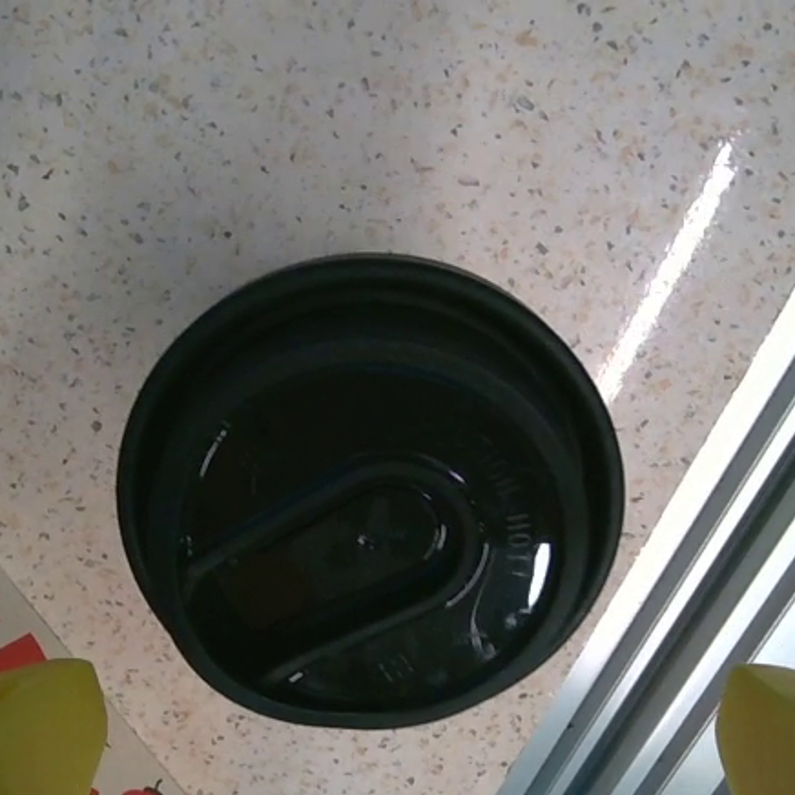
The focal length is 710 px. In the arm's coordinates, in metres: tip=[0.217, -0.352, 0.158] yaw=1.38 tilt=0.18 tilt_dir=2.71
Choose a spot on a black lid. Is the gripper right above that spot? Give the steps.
Black lid: at (372, 469)
Spot straight below the gripper: (400, 557)
Gap right in the image ≈ -0.006 m
Gap up in the image ≈ 0.018 m
Image right, in the arm's axes = (cos(yaw), sin(yaw)) = (cos(1.38), sin(1.38)) = (0.190, 0.982)
Image up, in the arm's axes = (-sin(yaw), cos(yaw)) = (-0.982, 0.190)
Move = gap right · image right + gap up · image up = -0.006 · (0.190, 0.982) + 0.018 · (-0.982, 0.190) = (-0.019, -0.002) m
Target = tip + move = (0.217, -0.352) + (-0.019, -0.002) = (0.198, -0.354) m
Distance to move = √((-0.019)² + (-0.002)²) = 0.019 m
Lined up (within 0.02 m)? 0.019 < 0.02, so yes
